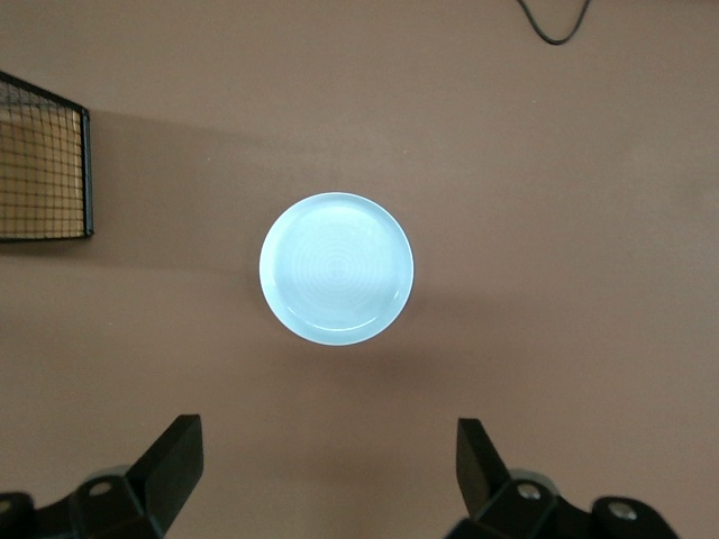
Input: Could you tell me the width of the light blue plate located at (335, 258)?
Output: approx. 18.4cm
